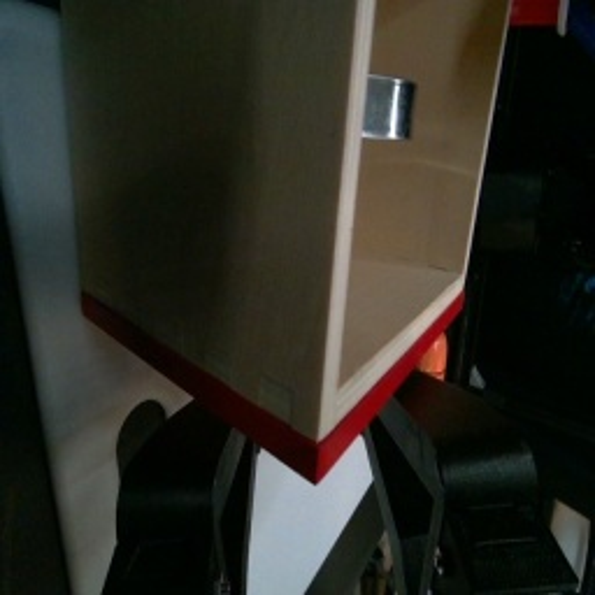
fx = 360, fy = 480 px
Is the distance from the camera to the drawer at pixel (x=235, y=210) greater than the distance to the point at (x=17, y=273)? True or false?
False
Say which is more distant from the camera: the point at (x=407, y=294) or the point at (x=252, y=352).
The point at (x=407, y=294)
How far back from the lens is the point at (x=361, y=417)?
7.4 cm
